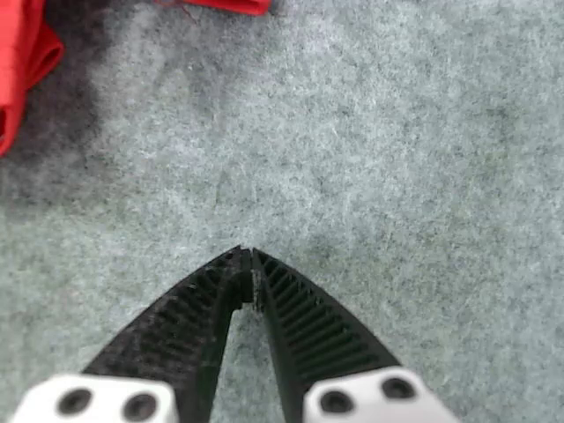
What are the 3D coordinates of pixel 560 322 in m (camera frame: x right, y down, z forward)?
(0.107, 0.044, 0.150)

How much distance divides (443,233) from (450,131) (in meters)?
0.038

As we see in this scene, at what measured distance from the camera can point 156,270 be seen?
0.455 ft

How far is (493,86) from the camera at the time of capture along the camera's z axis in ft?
0.501

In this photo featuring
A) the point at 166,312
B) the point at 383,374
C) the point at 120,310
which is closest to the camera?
the point at 383,374

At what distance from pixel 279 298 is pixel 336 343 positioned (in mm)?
22

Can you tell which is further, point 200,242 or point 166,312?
point 200,242

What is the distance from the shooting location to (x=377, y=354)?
8.4 centimetres

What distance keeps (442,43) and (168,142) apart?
0.108 m

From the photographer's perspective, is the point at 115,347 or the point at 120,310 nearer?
the point at 115,347

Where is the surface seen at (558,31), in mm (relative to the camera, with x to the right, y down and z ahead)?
(109, -67, 154)

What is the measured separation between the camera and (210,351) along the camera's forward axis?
3.40 inches

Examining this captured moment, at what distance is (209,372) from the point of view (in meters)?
0.086

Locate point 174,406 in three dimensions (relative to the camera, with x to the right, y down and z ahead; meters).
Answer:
(-0.017, 0.034, 0.067)

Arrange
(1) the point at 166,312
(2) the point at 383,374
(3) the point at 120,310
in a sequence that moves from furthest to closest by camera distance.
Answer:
(3) the point at 120,310 → (1) the point at 166,312 → (2) the point at 383,374

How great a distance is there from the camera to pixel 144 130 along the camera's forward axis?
14.1 centimetres

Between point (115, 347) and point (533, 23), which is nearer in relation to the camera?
point (115, 347)

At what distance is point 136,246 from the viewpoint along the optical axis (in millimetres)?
139

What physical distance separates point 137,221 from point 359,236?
7.9 centimetres

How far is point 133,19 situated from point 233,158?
0.060 m

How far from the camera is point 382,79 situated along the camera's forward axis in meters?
0.149

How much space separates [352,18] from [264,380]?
134 mm

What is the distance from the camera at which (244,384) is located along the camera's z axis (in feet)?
0.454
